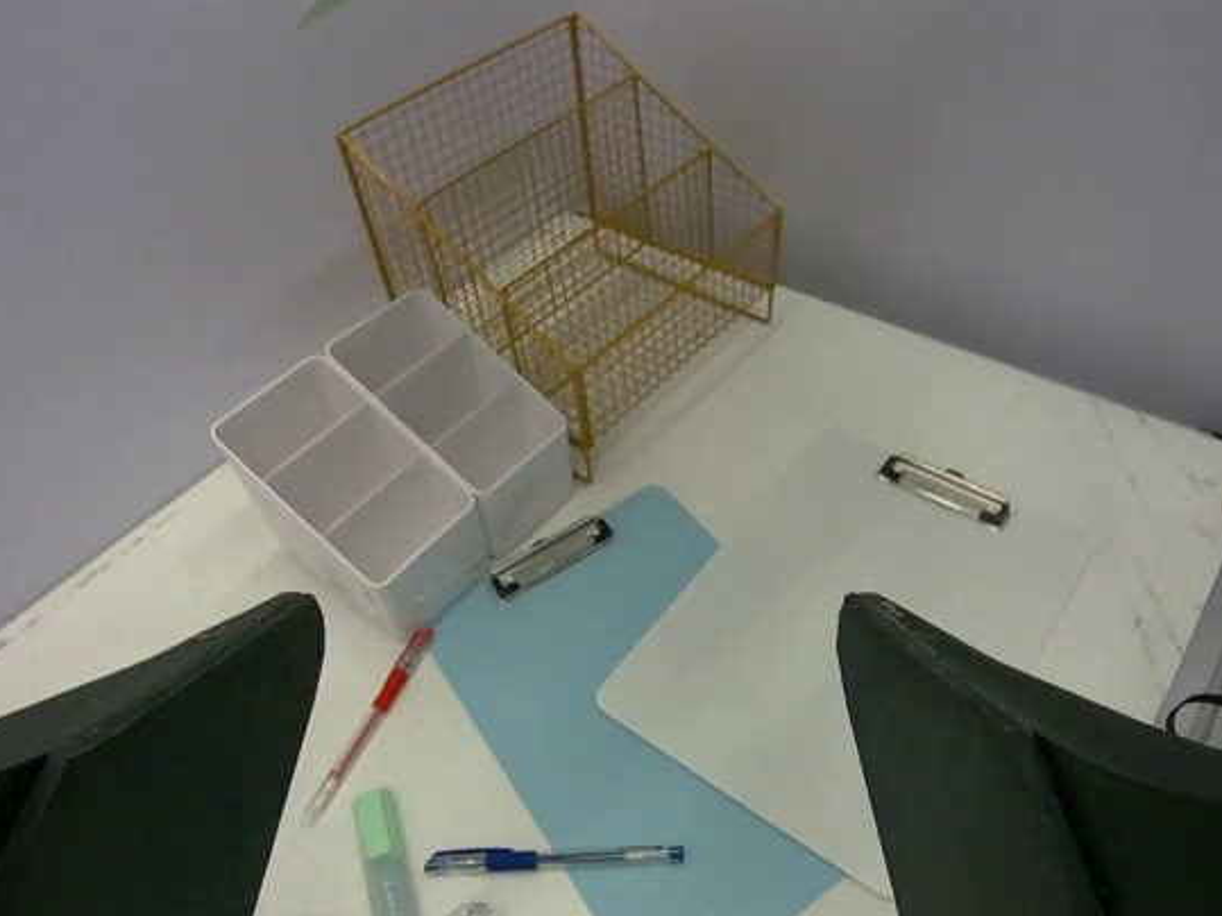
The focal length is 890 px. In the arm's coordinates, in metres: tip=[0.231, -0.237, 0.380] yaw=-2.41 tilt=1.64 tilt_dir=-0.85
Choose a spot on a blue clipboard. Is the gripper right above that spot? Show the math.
Blue clipboard: pixel (561, 706)
Going straight down, the gripper lands: below the image
Error right in the image ≈ -0.061 m
Error up in the image ≈ 0.213 m
Image right, in the arm's axes = (cos(yaw), sin(yaw)) = (cos(-2.41), sin(-2.41)) = (-0.744, -0.668)
Image up, in the arm's axes = (-sin(yaw), cos(yaw)) = (0.668, -0.744)
Move = error right * image right + error up * image up = -0.061 * (-0.744, -0.668) + 0.213 * (0.668, -0.744) = (0.188, -0.118) m
Goal = tip + move = (0.231, -0.237) + (0.188, -0.118) = (0.419, -0.355) m
Distance to move = sqrt(0.188^2 + (-0.118)^2) = 0.222 m
Lined up (within 0.02 m)? 0.222 >= 0.02, so no
